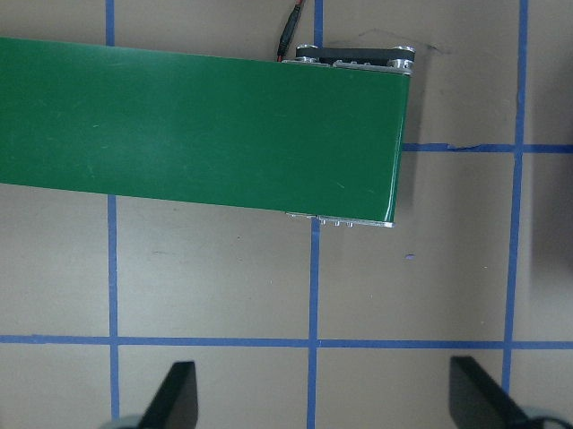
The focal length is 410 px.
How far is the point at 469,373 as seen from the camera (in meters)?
0.13

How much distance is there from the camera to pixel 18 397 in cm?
52.3

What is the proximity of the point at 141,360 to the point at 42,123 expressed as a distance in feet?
0.98

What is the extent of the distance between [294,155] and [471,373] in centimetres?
31.6

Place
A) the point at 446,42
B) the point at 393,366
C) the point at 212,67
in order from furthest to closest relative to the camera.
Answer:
the point at 393,366 > the point at 446,42 > the point at 212,67

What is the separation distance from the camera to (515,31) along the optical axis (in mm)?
474

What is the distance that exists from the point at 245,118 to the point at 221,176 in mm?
64

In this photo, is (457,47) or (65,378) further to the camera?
(65,378)

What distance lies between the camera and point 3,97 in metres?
0.42

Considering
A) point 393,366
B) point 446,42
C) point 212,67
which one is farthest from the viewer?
point 393,366

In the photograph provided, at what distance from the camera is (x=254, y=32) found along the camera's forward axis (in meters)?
0.48

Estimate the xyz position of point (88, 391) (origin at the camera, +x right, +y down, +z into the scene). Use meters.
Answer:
(-0.248, 0.222, 0.521)

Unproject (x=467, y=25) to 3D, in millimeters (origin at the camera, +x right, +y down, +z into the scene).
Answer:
(210, -220, 475)

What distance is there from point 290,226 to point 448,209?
0.628ft

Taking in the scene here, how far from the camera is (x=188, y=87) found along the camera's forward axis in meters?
0.42

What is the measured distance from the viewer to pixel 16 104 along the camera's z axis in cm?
42.4

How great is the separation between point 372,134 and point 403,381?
0.31 metres

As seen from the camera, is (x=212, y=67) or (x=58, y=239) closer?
(x=212, y=67)

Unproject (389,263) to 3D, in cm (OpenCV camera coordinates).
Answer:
(12.5, 6.0, 50.0)

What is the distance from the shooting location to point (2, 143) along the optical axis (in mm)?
426

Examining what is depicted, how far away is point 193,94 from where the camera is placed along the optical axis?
1.379ft

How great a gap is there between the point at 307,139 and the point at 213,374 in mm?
312

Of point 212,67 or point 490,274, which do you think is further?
point 490,274
